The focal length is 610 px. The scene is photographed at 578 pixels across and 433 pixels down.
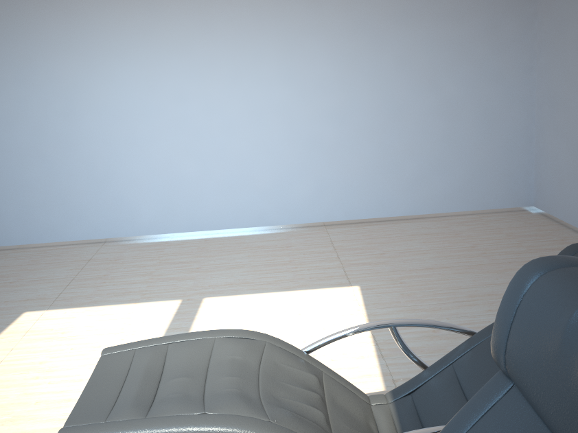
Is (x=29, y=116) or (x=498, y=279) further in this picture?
(x=29, y=116)

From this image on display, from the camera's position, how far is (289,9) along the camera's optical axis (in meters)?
6.10

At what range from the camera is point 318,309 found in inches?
173

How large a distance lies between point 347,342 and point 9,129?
14.3ft

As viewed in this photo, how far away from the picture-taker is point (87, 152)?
6323 mm

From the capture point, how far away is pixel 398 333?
2.52m

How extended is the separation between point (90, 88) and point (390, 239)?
3.39 meters

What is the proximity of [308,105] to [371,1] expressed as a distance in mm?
1216

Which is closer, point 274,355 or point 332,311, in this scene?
point 274,355

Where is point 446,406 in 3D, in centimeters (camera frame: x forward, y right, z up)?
(230, 59, -71)

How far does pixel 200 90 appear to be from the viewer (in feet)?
20.5

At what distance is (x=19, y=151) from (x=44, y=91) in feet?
2.27

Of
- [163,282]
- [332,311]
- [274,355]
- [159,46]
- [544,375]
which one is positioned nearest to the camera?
[544,375]

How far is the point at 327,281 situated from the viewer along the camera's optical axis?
4959 mm

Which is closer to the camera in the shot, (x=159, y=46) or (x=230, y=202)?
(x=159, y=46)

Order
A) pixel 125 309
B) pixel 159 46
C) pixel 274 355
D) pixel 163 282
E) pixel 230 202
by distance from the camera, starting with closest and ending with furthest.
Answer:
1. pixel 274 355
2. pixel 125 309
3. pixel 163 282
4. pixel 159 46
5. pixel 230 202

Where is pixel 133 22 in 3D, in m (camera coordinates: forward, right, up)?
(6.04, -1.56, 1.95)

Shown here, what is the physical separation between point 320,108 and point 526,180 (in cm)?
238

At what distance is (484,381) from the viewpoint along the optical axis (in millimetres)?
2280

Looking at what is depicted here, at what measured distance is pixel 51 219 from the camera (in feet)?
21.2

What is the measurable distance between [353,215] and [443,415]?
4431 millimetres

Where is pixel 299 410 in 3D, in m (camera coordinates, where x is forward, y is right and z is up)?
(2.06, 0.04, -0.65)

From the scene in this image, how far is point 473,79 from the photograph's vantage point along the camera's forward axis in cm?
637
